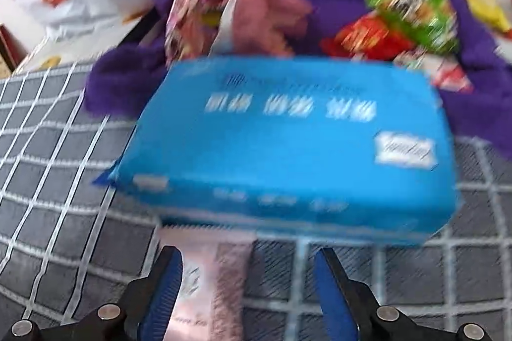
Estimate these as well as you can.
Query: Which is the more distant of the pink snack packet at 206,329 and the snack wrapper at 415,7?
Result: That's the snack wrapper.
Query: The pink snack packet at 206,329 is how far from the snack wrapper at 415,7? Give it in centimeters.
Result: approx 24.6 centimeters
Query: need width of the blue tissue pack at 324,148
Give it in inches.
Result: I'd estimate 3.5 inches.
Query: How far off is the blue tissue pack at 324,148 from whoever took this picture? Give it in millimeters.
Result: 121 millimeters or so.
